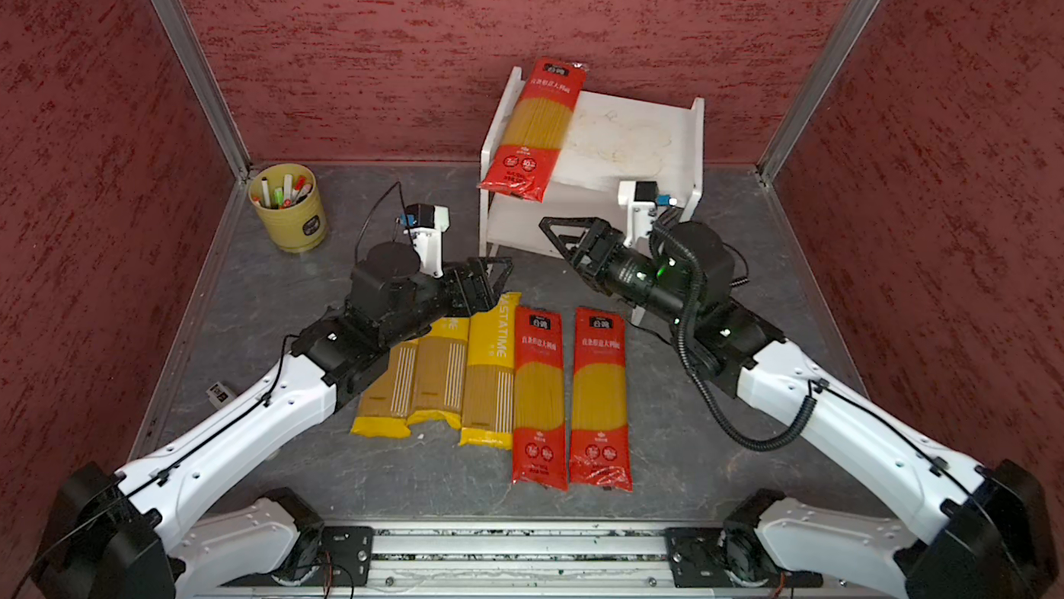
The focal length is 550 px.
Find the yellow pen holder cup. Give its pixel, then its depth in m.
(285, 194), 1.027 m
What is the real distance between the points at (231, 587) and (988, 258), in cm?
109.3
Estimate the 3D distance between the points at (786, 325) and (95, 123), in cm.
117.2
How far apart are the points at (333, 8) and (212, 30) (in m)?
0.24
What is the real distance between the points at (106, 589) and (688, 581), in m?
0.68
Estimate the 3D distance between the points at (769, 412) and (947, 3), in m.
0.69
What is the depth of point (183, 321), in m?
1.04
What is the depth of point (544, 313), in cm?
98.1
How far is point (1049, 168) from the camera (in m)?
0.66
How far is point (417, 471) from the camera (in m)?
0.83
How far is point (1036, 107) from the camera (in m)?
0.67
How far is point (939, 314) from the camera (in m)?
0.81
